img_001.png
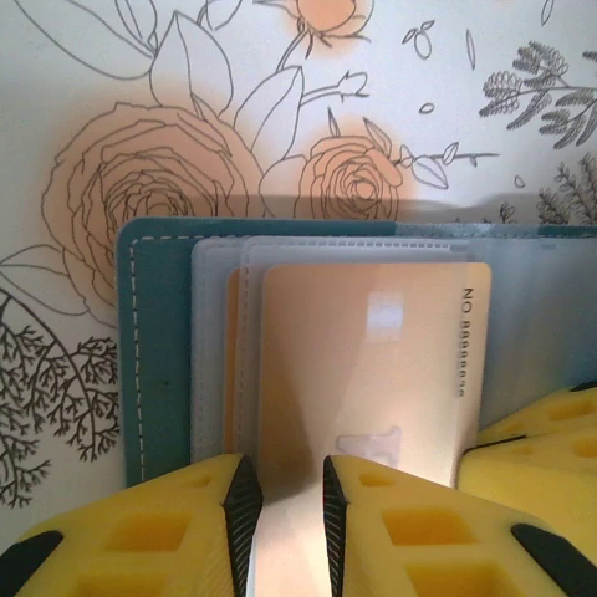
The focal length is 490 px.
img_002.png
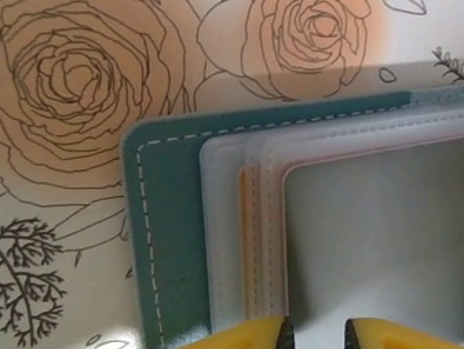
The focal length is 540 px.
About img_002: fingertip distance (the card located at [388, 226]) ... 0.027 metres
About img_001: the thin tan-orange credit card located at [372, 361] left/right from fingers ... right: 0.017 metres
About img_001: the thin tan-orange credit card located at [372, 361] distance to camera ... 0.098 metres
